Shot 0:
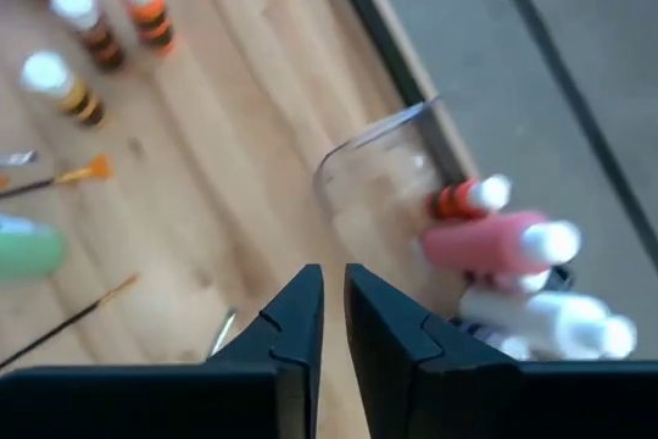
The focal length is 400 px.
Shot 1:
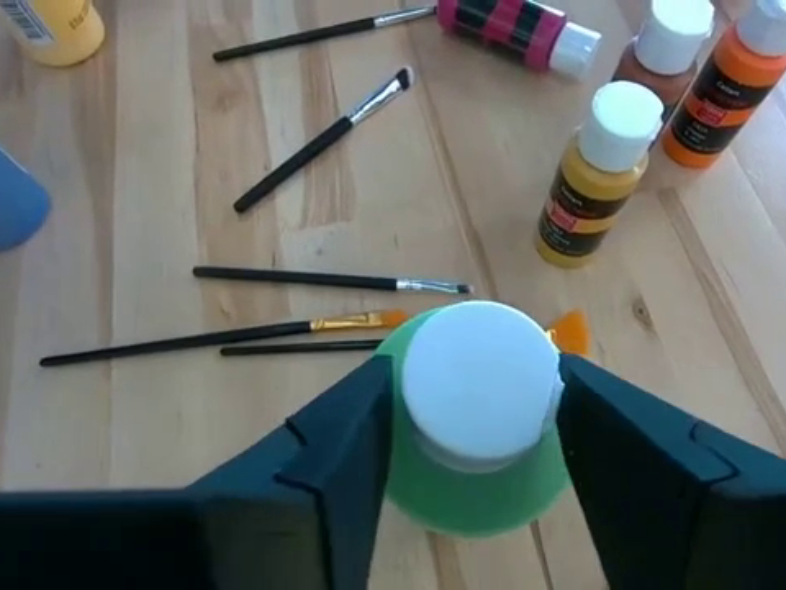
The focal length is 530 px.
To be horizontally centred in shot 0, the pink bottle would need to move left.
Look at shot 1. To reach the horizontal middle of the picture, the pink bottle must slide left.
